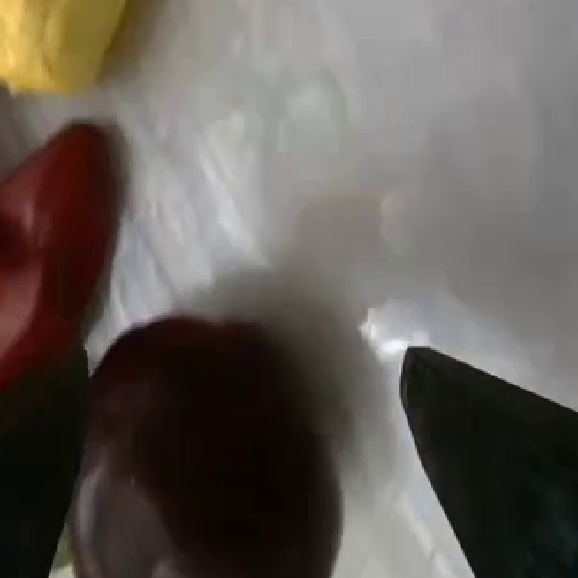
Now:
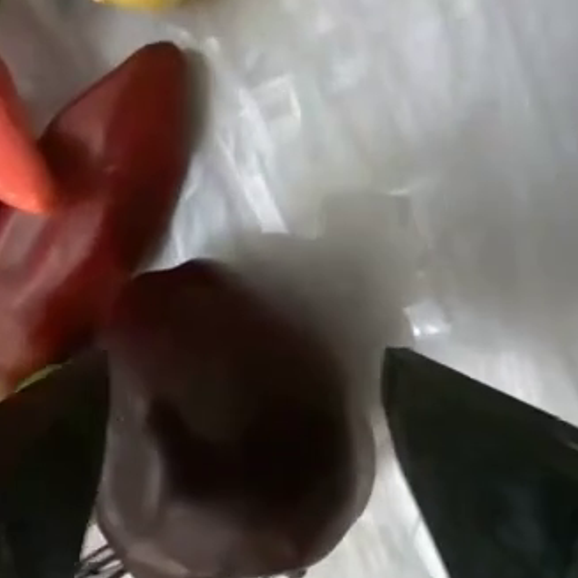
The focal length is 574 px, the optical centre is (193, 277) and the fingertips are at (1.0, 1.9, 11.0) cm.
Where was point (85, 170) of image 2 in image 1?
[19, 246]
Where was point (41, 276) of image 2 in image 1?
out of view
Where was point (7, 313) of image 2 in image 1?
out of view
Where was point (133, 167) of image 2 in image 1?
[63, 238]
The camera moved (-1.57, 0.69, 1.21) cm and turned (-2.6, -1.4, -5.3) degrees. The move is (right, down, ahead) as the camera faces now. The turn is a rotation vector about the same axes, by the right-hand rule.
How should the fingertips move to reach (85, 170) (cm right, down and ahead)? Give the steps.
In image 1: (19, 246)
Lens distortion: small
Without the rotation = (19, 246) rotated by (2.6, 1.4, 5.3) degrees = (38, 205)
Shift in x = 38 − 85 = -47 px
Pixels from centre = 38 − 193 = -155 px
Depth = (focal length × move right − pixels from centre × move ahead) ÷ shift = (574 × (-1.57) − (-155) × 1.21) ÷ (-47) = (-901.18 − (-187.55)) ÷ (-47) = -713.63 ÷ (-47) = 15.2 cm
Right of the camera = (x − centre x) × depth ÷ focal length = (85 − 193) × 15.2 ÷ 574 = -2.9 cm
Down from the camera = (y − centre y) × depth ÷ focal length = (170 − 277) × 15.2 ÷ 574 = -2.8 cm
Offset = (right, down, depth) − fingertips = (-2.9, -2.8, 15.2) − (1.0, 1.9, 11.0) = (-3.9, -4.7, 4.2) cm
Between the fingers? no
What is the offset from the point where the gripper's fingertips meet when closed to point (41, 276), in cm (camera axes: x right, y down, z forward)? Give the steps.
In image 1: out of view, so can't triangulate
Depth by eye ≈ 15.7 cm
Right of the camera = (x − centre x) × depth ÷ focal length = (41 − 193) × 15.7 ÷ 574 = -4.2 cm
Down from the camera = (y − centre y) × depth ÷ focal length = (276 − 277) × 15.7 ÷ 574 = 0.0 cm
Offset = (right, down, depth) − fingertips = (-4.2, 0.0, 15.7) − (1.0, 1.9, 11.0) = (-5.2, -1.9, 4.7) cm
Between the fingers? no
